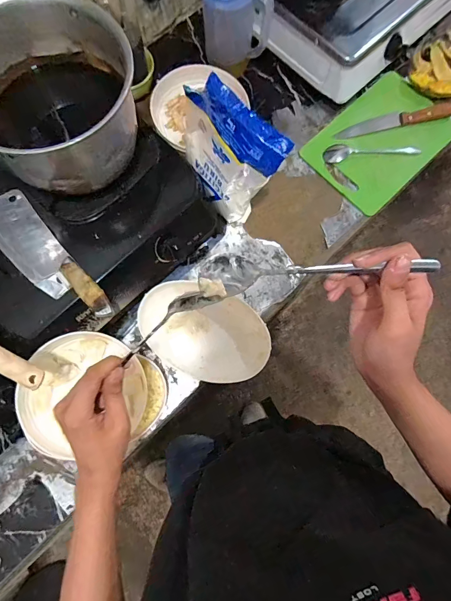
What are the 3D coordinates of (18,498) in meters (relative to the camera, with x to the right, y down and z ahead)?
(-0.347, 0.333, 0.562)

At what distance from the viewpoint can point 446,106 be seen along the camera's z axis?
74.9 cm

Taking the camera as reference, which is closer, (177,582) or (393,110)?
(177,582)

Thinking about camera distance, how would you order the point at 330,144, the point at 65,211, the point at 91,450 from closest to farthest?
1. the point at 91,450
2. the point at 65,211
3. the point at 330,144

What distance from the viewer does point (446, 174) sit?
1.773m

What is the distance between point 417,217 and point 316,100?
3.712 feet

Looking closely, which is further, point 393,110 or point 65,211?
point 393,110

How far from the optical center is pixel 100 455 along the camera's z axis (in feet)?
1.084

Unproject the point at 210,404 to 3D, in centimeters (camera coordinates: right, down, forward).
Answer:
(-6.1, 41.7, 135.2)

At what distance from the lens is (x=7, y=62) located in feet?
1.680

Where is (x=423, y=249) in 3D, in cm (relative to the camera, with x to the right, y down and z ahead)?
(95.3, -23.9, 165.9)

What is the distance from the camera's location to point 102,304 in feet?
1.678

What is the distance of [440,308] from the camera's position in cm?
149.9

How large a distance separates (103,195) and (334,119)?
0.510 metres

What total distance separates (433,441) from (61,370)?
0.521 metres

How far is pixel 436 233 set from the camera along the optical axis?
65.11 inches

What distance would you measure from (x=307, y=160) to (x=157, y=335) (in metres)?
0.471

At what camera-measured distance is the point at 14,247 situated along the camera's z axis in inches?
21.87

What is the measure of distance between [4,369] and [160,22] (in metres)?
0.785

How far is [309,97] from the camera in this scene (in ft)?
2.488

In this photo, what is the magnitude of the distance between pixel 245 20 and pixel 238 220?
41.0cm

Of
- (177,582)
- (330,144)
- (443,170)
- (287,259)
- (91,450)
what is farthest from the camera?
(443,170)

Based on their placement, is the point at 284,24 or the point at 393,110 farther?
the point at 393,110
